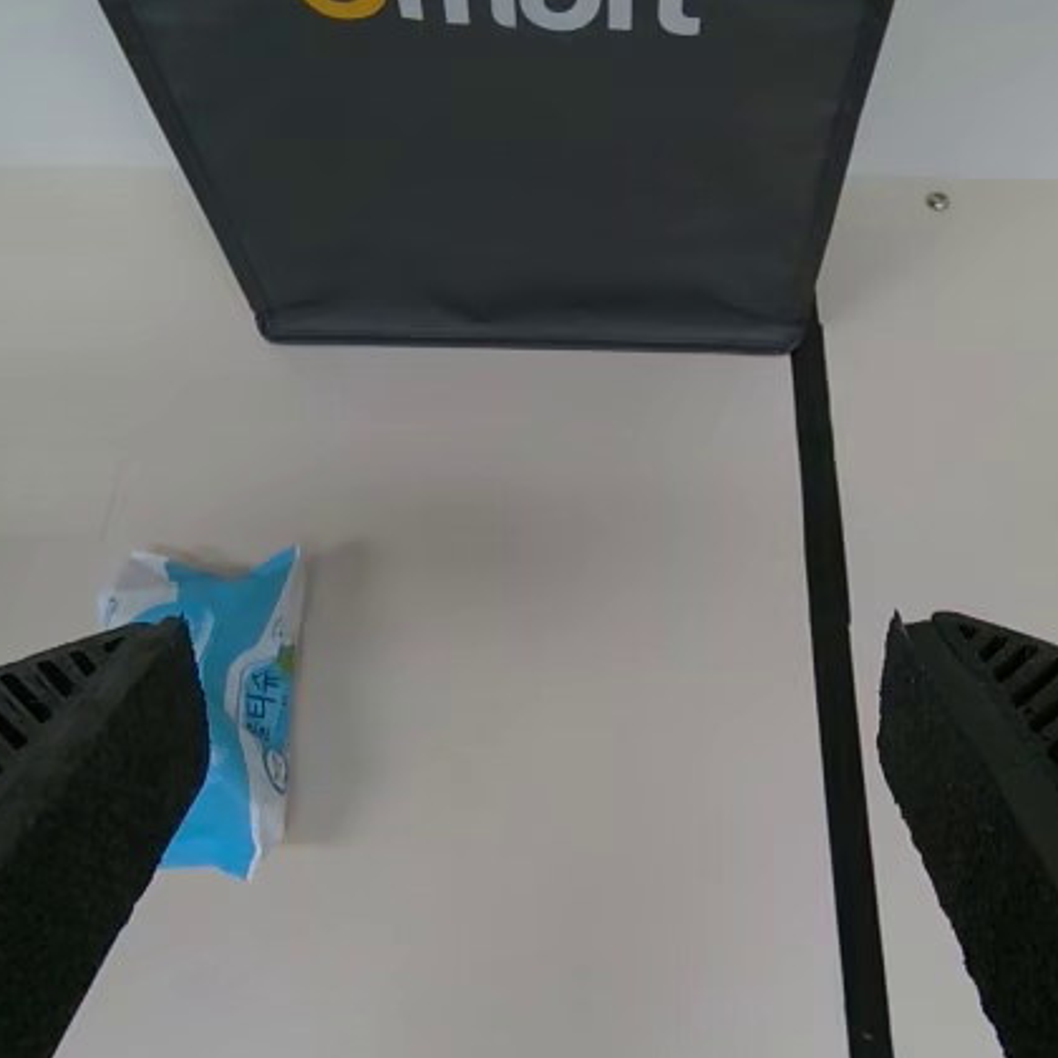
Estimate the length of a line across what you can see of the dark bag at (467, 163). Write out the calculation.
Real span ~ 29.3 cm
Edge pixels: (182, 163), (845, 163)
Span in the image = 845 - 182 = 663 px
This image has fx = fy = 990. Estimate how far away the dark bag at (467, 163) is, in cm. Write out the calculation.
Distance = focal length * real span / span in the image = 990 * 29.3 / 663 = 43.8 cm
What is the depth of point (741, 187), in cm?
44.7
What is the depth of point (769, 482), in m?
0.508
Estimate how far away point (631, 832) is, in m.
0.432
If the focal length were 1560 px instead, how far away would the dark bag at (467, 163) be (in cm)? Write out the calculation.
Distance = focal length * real span / span in the image = 1560 * 29.3 / 663 = 68.9 cm
